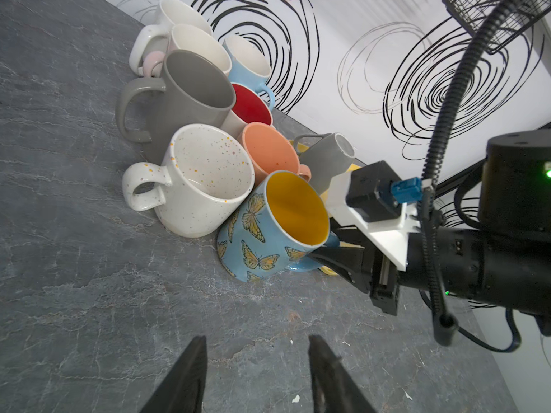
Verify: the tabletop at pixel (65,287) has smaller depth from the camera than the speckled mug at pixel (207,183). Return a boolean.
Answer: true
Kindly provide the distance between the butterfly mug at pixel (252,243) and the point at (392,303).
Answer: 13.7 cm
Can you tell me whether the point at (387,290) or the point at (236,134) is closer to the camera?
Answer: the point at (387,290)
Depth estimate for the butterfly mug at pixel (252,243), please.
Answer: 24.3 cm
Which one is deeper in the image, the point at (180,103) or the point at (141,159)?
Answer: the point at (141,159)
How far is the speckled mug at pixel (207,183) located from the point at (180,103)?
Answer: 10.5 cm
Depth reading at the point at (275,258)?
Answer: 24.1 cm
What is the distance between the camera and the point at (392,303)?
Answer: 22.0 cm
